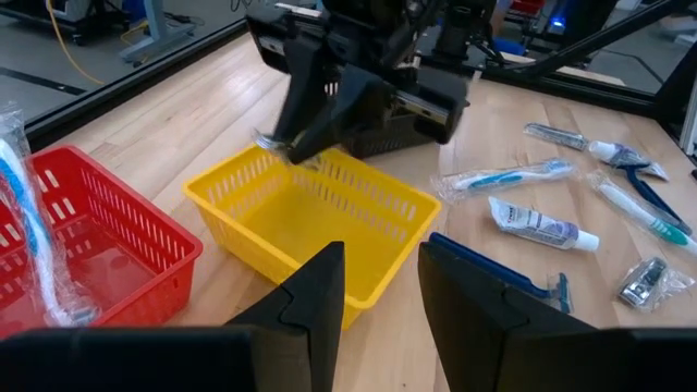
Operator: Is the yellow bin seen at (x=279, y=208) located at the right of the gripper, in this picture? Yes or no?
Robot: no
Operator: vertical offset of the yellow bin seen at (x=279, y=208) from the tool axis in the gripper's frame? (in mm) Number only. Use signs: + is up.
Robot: -58
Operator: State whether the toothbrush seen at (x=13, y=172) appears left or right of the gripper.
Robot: left
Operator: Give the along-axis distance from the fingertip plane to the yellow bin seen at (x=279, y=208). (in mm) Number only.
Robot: 191
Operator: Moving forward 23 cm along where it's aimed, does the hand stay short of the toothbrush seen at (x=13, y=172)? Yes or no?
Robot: no
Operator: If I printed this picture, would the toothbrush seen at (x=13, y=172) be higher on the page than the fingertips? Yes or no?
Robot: yes
